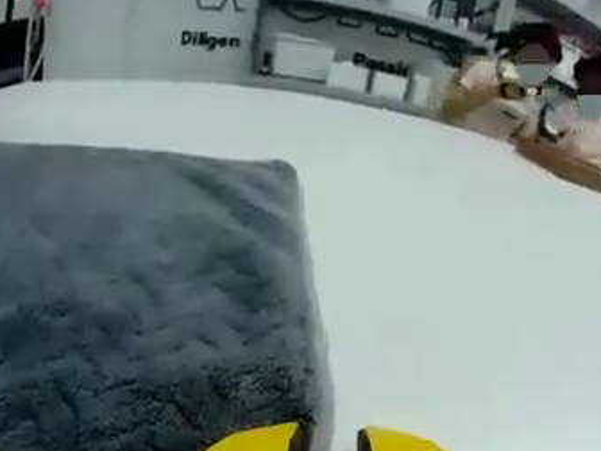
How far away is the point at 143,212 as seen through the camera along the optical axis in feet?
0.801

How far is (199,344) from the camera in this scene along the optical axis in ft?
0.473

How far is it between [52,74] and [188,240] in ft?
10.632

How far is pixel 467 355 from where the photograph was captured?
6.54 inches

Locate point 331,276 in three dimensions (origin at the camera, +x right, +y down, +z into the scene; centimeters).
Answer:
(1.8, 2.9, 21.4)

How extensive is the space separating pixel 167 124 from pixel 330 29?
245.5 cm

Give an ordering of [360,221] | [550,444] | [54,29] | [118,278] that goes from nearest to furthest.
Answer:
[550,444] < [118,278] < [360,221] < [54,29]

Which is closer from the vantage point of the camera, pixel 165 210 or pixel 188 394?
pixel 188 394

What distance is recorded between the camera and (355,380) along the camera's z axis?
144 millimetres

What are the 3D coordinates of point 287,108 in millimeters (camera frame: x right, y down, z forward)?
(-29, -249, 776)

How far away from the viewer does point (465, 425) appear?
12.6cm

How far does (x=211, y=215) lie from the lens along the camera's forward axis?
0.253 m

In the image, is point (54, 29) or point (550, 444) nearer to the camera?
point (550, 444)

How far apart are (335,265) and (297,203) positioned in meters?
0.084

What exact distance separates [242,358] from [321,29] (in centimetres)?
283.8

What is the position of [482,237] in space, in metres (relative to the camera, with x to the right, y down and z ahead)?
(0.162, 0.008, 0.311)

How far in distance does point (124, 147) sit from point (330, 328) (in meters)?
0.325

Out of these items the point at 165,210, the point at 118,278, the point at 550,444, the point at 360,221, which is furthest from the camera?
the point at 360,221

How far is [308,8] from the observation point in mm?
2462

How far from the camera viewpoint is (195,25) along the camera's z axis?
2.490 m

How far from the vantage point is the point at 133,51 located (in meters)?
2.509

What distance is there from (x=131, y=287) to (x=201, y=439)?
0.091m

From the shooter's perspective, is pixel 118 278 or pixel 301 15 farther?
pixel 301 15
